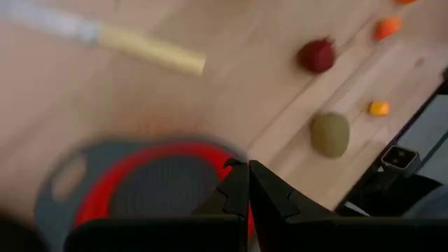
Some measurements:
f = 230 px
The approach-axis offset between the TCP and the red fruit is 20.7cm.
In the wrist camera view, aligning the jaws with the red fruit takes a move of 10.6cm to the right and 4.3cm up.
